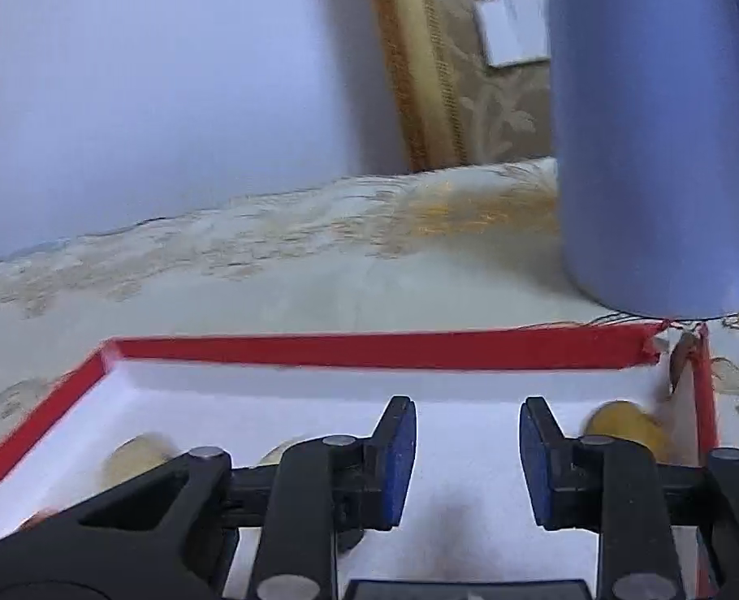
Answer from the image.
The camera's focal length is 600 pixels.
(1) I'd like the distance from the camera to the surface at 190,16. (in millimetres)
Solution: 833 millimetres
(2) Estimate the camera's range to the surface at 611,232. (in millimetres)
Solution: 285 millimetres
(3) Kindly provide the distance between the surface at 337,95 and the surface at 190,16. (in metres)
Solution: 0.266 metres
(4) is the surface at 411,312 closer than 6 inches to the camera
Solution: no
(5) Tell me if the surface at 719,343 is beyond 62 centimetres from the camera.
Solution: no
